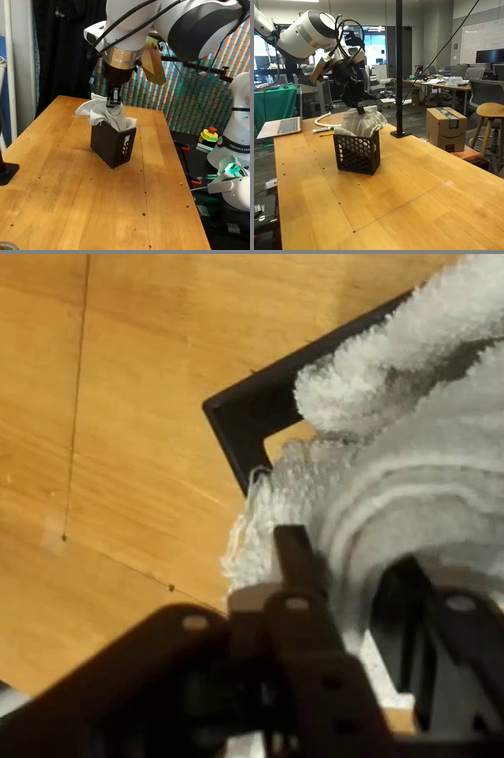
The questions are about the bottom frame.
Operator: camera to point (x=186, y=302) longer than camera to point (x=318, y=661)? Yes or no?
Robot: yes
Operator: camera to point (x=155, y=329) longer than camera to point (x=232, y=662)? Yes or no?
Robot: yes
Operator: camera to point (x=495, y=624) longer than camera to point (x=152, y=319)? Yes or no?
Robot: no
Operator: What's the depth to point (x=119, y=315)?
Robot: 16.0 in
Operator: How far does point (x=119, y=315) sit from point (x=152, y=319)?
Robot: 0.9 in
Operator: Measure the straight-line distance from point (x=232, y=662) to point (x=495, y=624).
Robot: 1.8 in
Operator: Find the distance between point (x=186, y=302) and point (x=155, y=329).
Robot: 1.0 in
